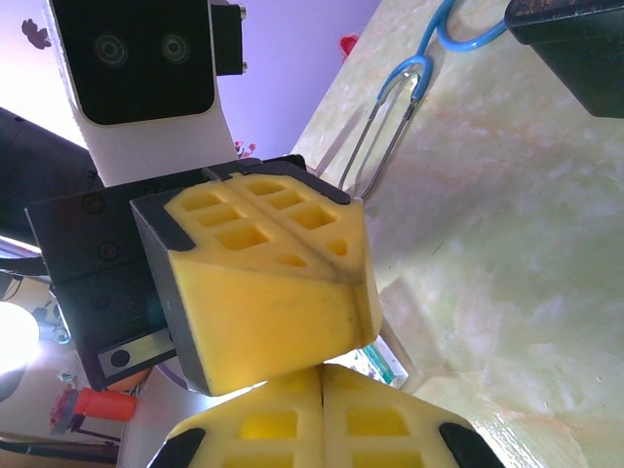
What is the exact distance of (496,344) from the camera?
0.213 metres

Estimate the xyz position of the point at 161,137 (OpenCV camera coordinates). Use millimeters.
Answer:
(-50, -32, 124)

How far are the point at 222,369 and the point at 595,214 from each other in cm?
20.9

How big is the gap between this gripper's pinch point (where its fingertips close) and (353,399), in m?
0.022

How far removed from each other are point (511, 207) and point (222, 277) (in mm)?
224

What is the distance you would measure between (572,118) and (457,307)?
13.7cm

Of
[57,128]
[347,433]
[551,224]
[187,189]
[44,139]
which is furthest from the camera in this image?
[57,128]

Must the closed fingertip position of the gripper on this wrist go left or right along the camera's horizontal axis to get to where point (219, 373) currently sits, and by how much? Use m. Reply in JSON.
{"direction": "left", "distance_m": 0.022}

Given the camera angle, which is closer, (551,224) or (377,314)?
(377,314)

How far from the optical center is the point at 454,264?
262 millimetres

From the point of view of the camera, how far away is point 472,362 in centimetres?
22.1

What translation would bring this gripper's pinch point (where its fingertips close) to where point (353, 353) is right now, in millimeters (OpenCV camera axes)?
(28, 54, 195)

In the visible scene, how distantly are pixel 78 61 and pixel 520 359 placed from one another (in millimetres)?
228

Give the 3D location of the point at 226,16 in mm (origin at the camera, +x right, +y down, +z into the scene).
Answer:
(-29, -72, 124)

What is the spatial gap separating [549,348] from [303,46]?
24.83 inches

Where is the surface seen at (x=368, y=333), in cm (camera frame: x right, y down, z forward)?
(1.0, 1.9, 7.2)

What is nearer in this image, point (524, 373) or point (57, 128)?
point (524, 373)

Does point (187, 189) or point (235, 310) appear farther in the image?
point (187, 189)

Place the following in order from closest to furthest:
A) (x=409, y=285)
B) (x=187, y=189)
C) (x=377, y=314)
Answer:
(x=377, y=314)
(x=187, y=189)
(x=409, y=285)

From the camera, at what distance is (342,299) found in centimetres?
7.0

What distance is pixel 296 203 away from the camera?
105 millimetres

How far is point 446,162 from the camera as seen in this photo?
1.030ft

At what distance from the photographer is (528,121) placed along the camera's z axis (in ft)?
0.851

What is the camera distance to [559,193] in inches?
8.64

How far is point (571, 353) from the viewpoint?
18.1cm

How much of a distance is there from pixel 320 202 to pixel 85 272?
7.4 centimetres

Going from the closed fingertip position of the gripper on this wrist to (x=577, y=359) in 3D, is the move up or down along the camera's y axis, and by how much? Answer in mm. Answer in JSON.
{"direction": "down", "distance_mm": 22}
